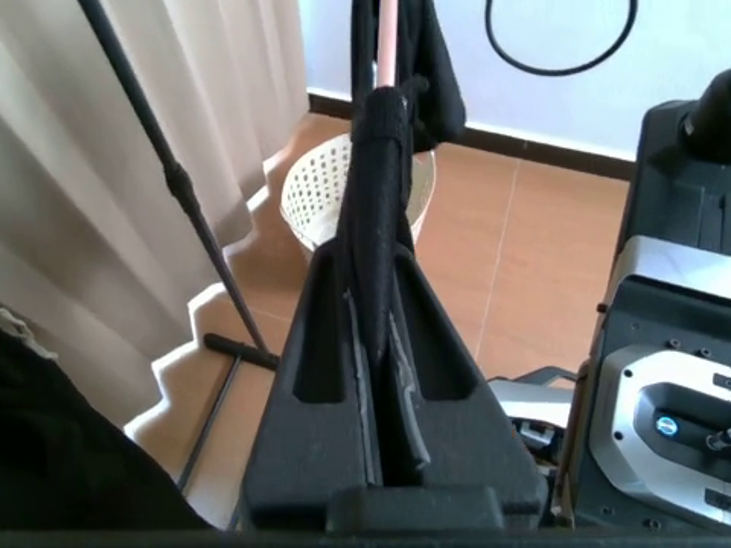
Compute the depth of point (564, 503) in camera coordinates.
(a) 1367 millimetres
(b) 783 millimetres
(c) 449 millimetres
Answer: c
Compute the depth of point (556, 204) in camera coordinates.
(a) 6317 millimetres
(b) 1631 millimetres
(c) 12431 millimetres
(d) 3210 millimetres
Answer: b
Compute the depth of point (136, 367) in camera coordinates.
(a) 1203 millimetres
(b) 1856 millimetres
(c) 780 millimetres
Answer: a
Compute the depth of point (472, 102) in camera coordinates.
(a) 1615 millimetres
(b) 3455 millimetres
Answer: a
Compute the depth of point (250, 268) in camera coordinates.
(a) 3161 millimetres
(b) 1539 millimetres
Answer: b
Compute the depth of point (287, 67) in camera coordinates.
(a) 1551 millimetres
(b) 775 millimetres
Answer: a
